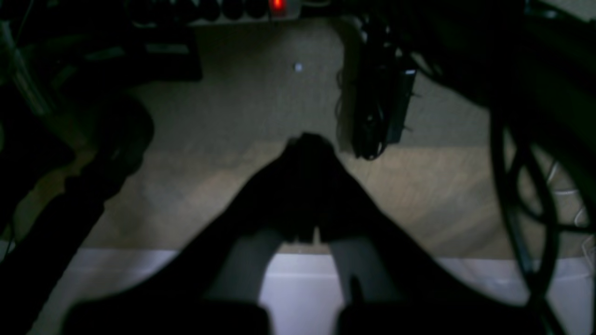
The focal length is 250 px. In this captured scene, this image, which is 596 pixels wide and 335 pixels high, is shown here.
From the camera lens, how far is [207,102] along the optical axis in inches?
24.64

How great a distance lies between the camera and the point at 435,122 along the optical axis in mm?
646

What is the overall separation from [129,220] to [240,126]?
2.080 feet

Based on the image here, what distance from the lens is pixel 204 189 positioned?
2.672 ft

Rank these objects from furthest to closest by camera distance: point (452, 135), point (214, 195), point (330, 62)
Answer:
point (214, 195) > point (452, 135) > point (330, 62)

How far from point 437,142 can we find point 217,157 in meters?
0.614

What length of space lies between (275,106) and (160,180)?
46.3cm

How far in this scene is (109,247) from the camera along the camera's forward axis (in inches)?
41.09

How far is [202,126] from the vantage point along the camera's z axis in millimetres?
669

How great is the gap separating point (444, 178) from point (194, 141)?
0.738 m

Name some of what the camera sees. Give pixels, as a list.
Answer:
- red light [278, 5]

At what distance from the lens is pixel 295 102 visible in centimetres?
61.0

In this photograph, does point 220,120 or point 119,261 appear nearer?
point 220,120

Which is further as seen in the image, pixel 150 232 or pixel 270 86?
pixel 150 232

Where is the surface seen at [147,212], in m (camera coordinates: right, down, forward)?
(-0.555, 0.153, 0.901)

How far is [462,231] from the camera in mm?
900

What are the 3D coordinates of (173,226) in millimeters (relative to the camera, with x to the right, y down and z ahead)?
(-483, 212, 944)

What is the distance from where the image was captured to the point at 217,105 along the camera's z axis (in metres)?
0.630
